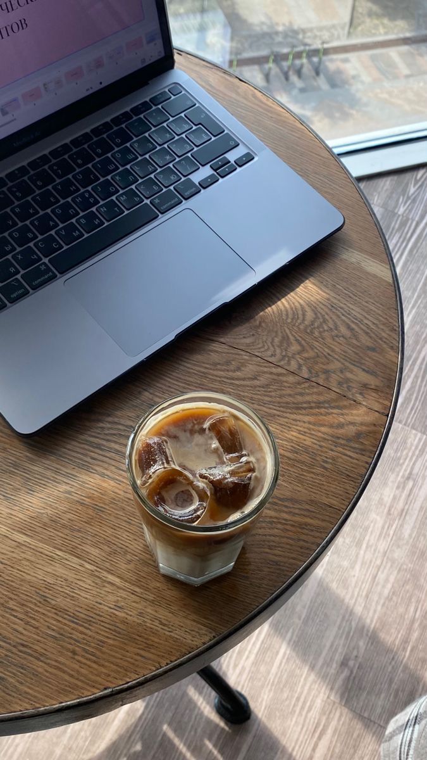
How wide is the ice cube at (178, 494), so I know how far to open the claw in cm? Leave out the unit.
3.8
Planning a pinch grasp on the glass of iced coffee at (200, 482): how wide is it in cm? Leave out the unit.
9.2
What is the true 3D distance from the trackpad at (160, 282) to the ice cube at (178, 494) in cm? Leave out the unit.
19.3
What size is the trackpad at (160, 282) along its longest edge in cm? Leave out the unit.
11.7
